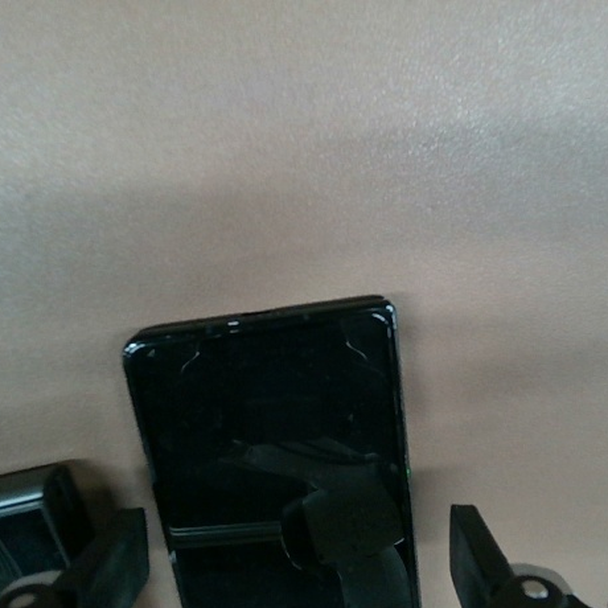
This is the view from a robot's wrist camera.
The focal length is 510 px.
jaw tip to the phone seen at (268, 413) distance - 4.8 centimeters
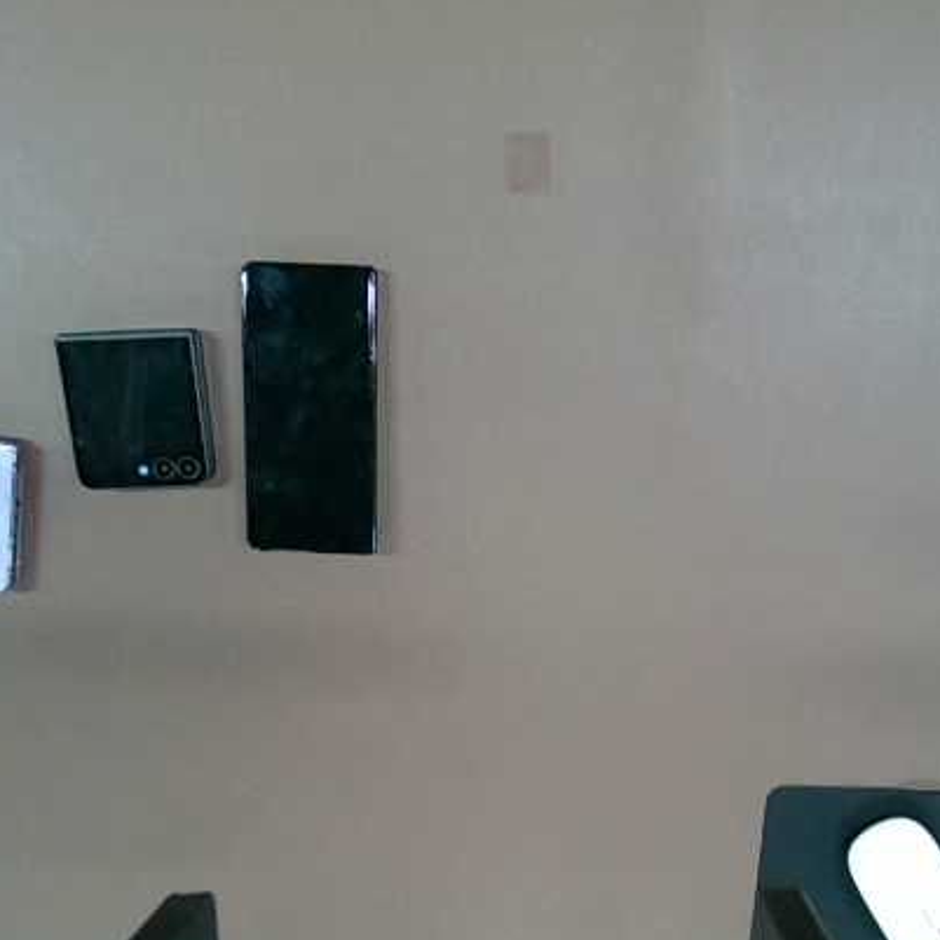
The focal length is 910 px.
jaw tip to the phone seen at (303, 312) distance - 39.5 centimeters
